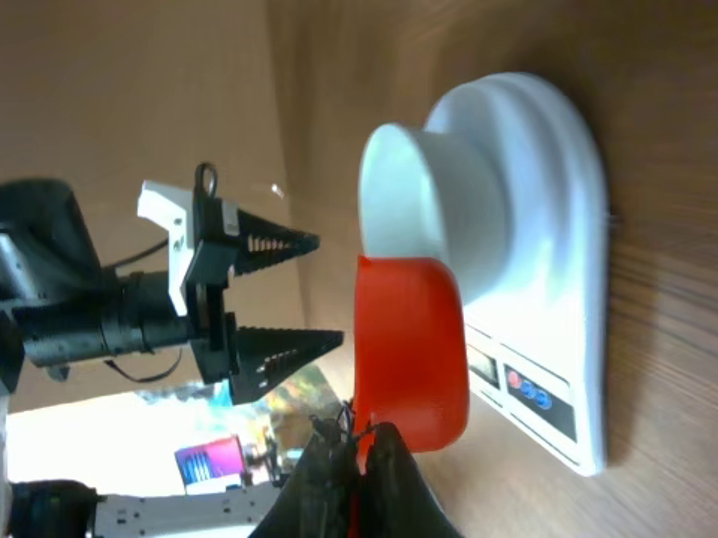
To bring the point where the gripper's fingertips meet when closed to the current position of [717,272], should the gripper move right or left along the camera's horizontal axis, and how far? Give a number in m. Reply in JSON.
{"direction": "right", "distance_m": 0.143}

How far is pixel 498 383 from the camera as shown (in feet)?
1.09

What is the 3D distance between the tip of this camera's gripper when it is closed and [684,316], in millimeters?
181

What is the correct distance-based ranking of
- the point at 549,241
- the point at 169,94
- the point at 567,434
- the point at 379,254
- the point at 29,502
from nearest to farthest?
the point at 549,241 → the point at 567,434 → the point at 379,254 → the point at 29,502 → the point at 169,94

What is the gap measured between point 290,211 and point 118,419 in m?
1.94

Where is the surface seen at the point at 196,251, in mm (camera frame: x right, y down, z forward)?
(-94, -10, 283)

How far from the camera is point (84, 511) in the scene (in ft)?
1.57

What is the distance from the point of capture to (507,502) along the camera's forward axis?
383 mm

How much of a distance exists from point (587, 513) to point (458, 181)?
0.22 meters

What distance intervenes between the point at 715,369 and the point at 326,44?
0.58 metres

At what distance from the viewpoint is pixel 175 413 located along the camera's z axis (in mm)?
2500

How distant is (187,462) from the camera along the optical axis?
98.14 inches

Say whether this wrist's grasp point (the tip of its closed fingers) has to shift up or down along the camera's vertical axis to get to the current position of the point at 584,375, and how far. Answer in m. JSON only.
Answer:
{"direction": "down", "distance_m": 0.020}

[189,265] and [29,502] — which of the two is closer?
[189,265]

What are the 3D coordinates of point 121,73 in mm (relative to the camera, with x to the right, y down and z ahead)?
(-452, -373, 926)

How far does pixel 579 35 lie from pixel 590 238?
10.2 centimetres

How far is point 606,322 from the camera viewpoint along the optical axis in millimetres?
252

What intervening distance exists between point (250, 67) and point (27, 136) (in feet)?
1.43

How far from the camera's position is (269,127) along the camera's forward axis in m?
1.02

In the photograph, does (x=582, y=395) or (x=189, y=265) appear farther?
(x=189, y=265)

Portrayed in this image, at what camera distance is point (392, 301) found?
13.2 cm

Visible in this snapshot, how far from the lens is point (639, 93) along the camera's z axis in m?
0.21

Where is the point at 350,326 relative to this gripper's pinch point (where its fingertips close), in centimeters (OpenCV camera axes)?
(-1.4, 5.4, 66.0)

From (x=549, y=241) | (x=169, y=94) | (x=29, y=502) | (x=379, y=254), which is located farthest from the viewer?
(x=169, y=94)

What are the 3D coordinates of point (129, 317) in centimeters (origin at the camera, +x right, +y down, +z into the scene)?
(-15.2, 3.2, 32.4)

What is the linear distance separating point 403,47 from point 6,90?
835 mm

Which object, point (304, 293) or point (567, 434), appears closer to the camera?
point (567, 434)
